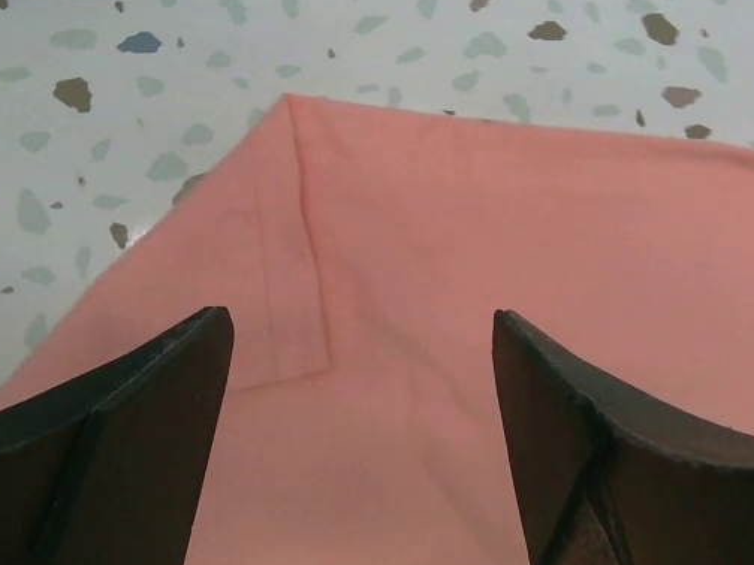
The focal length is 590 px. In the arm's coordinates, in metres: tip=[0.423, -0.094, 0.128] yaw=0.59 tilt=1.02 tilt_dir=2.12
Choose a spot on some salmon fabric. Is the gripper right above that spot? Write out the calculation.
Salmon fabric: at (361, 236)
Where the gripper would land: (353, 328)
Offset right in the picture ≈ 0.003 m
Offset up in the picture ≈ 0.042 m
Picture right, in the arm's axes = (cos(yaw), sin(yaw)) = (cos(0.59), sin(0.59)) = (0.831, 0.556)
Picture up, in the arm's axes = (-sin(yaw), cos(yaw)) = (-0.556, 0.831)
Move = offset right × picture right + offset up × picture up = 0.003 × (0.831, 0.556) + 0.042 × (-0.556, 0.831) = (-0.021, 0.037) m
New position = tip + move = (0.423, -0.094) + (-0.021, 0.037) = (0.402, -0.057) m
Distance to move = √((-0.021)² + 0.037²) = 0.043 m
Lined up (within 0.02 m)? 0.043 ≥ 0.02, so no
